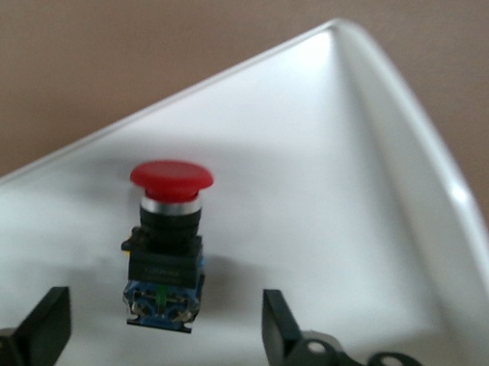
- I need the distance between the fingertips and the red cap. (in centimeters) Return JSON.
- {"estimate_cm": 5.5}
